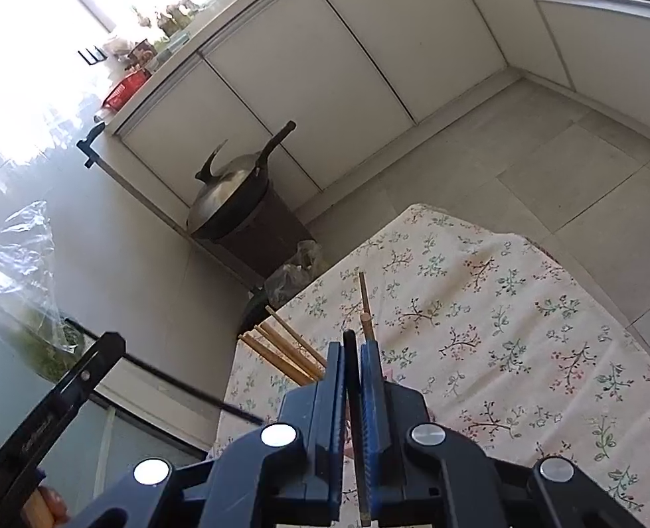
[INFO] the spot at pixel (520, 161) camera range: 1013mm
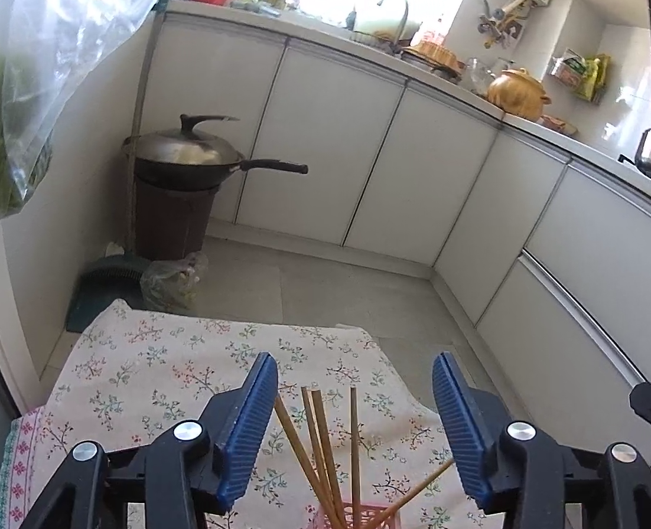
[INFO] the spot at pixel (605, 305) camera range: 675mm
